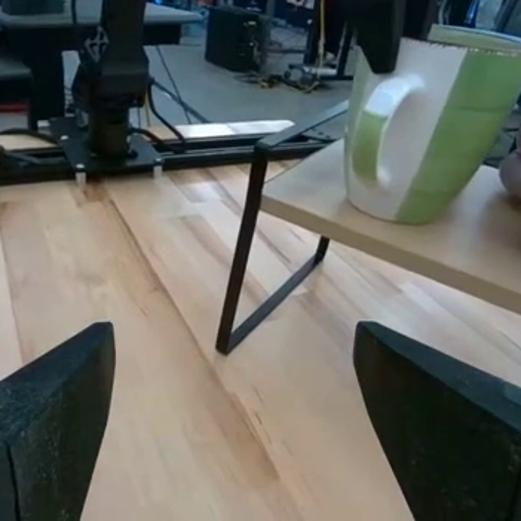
* **the mug at (431, 110) along-axis offset from the gripper tips (inches):** 6.4
* **up/down move to align with the mug at (431, 110) (tool frame) (inches):** 1.6 up
* **the mug at (431, 110) left/right of gripper:** right
